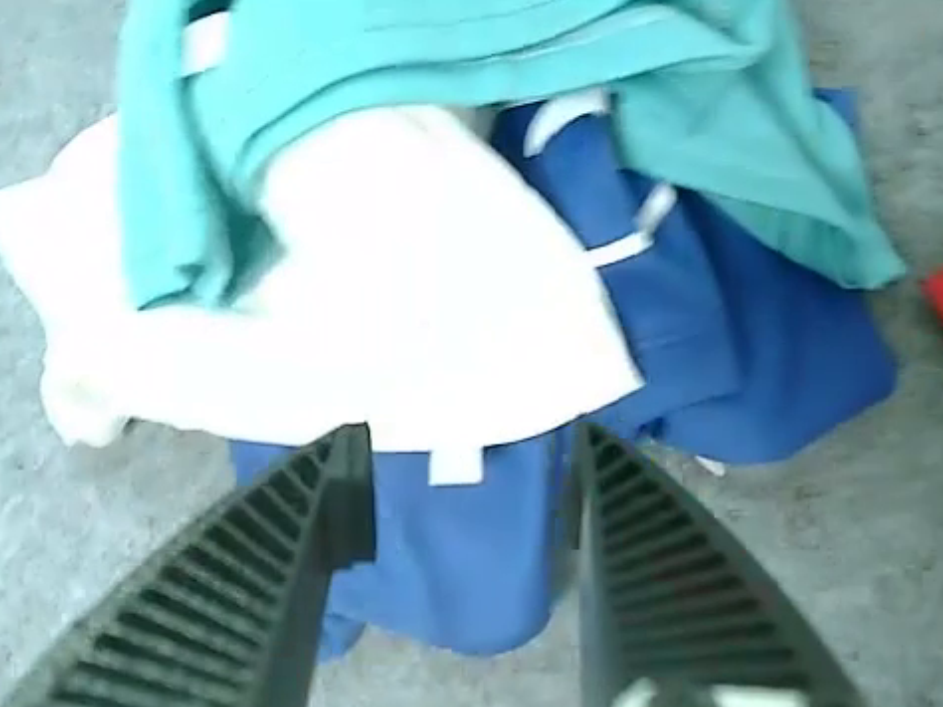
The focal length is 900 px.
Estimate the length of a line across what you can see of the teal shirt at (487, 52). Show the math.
Physical size ≈ 19.6 cm
Edges: (120, 63), (800, 44)
Size in the image = √((800 − 120)² + (63 − 44)²) = 680 px
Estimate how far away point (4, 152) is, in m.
0.344
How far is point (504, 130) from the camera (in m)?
0.242
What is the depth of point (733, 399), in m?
0.250
